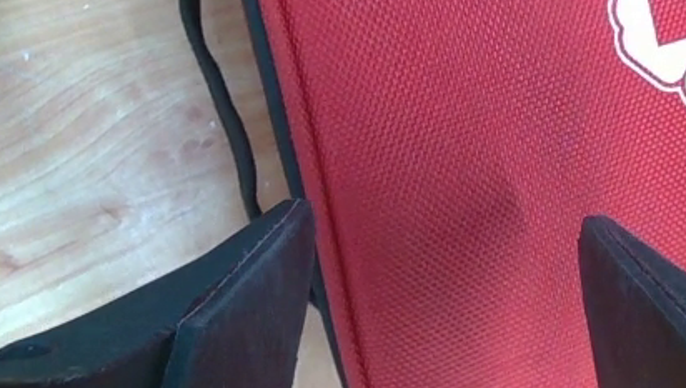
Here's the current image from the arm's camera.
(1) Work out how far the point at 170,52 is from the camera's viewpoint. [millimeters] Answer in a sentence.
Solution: Measured from the camera, the point at 170,52 is 257 mm away.
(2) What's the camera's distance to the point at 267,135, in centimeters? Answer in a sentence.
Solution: The distance between the lens and the point at 267,135 is 26.5 cm.
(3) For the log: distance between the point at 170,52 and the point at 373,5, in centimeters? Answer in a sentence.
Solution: The estimated distance from the point at 373,5 to the point at 170,52 is 13.0 cm.
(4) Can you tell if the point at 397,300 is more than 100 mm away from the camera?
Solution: Yes
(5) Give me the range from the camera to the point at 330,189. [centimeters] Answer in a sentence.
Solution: The point at 330,189 lies at roughly 15.0 cm from the camera.
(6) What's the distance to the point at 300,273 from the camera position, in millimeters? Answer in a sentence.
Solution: The z-distance from the camera to the point at 300,273 is 140 mm.
